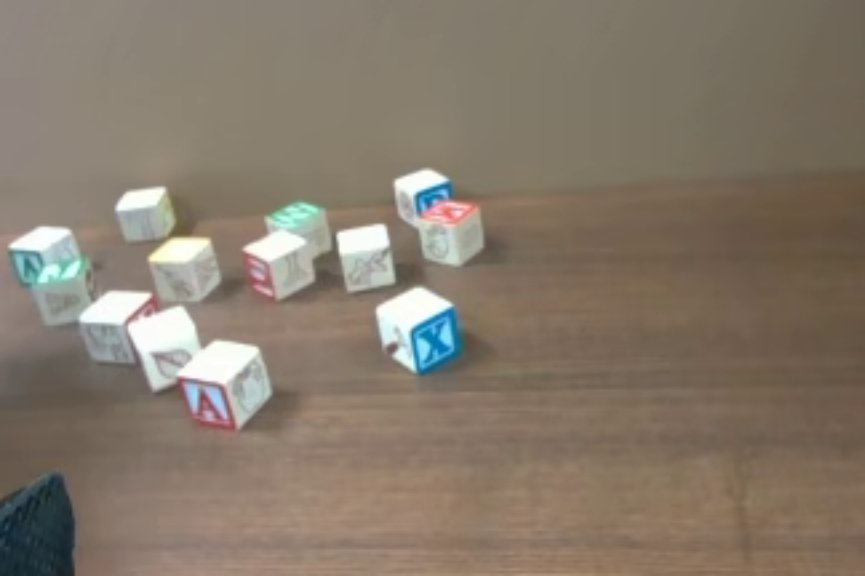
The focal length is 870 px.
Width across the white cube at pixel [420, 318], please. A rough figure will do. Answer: 42 millimetres
